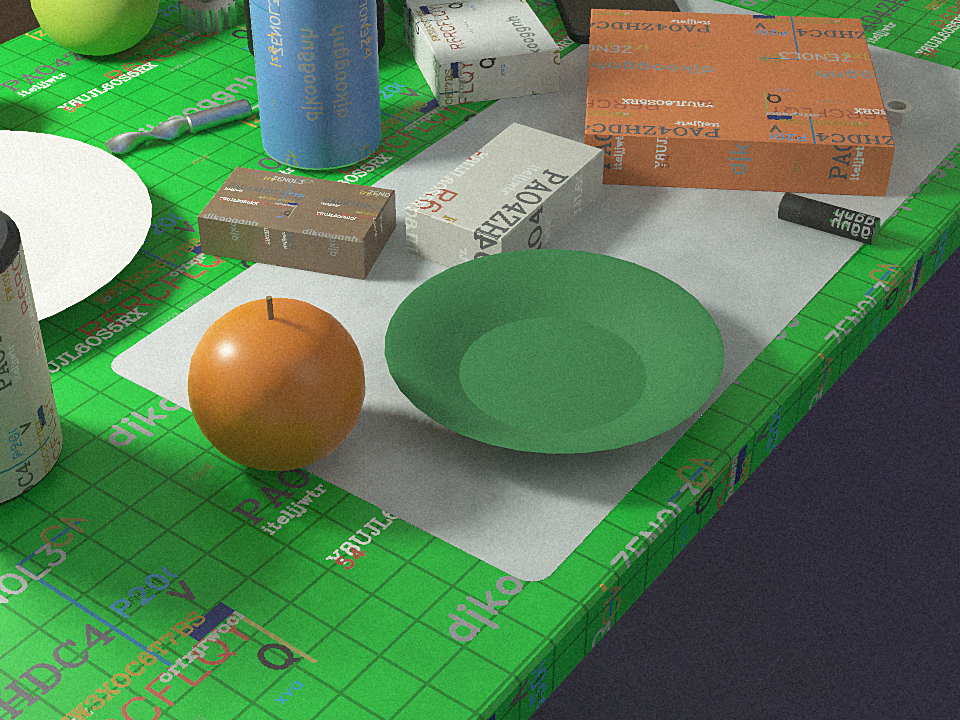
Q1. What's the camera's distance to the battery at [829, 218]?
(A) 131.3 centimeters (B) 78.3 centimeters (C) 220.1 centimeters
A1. B

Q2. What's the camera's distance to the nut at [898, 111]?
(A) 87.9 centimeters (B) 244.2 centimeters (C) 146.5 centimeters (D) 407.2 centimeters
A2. A

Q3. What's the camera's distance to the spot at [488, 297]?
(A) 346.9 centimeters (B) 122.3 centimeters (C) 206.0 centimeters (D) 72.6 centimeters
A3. D

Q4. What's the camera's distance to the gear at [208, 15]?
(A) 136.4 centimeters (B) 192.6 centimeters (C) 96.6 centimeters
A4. C

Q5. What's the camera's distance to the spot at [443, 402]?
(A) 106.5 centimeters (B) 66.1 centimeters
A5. B

